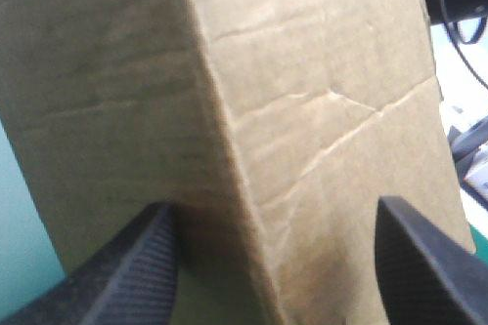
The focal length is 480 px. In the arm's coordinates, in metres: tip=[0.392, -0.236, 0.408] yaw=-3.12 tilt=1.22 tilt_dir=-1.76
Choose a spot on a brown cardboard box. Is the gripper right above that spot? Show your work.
Brown cardboard box: at (219, 55)
Where the gripper would land: (277, 233)
Gap right in the image ~ -0.032 m
Gap up in the image ~ 0.014 m
Image right, in the arm's axes = (cos(yaw), sin(yaw)) = (cos(-3.12), sin(-3.12)) = (-1.000, -0.022)
Image up, in the arm's axes = (-sin(yaw), cos(yaw)) = (0.022, -1.000)
Move = gap right * image right + gap up * image up = -0.032 * (-1.000, -0.022) + 0.014 * (0.022, -1.000) = (0.032, -0.013) m
Goal = tip + move = (0.392, -0.236) + (0.032, -0.013) = (0.424, -0.249) m
Length of the move = sqrt(0.032**2 + (-0.013)**2) = 0.035 m
Lined up (within 0.02 m)? 0.035 >= 0.02, so no
